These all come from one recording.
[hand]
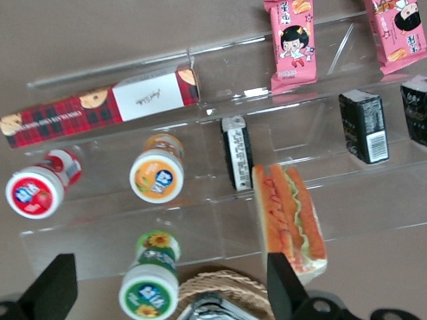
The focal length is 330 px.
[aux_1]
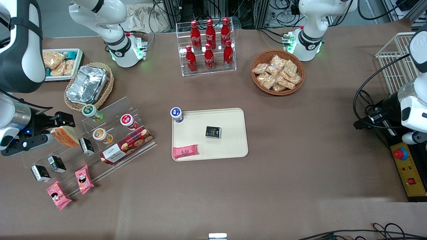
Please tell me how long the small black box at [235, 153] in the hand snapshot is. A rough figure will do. That's around 8 cm.
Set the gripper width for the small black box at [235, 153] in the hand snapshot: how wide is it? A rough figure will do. 3 cm or so.
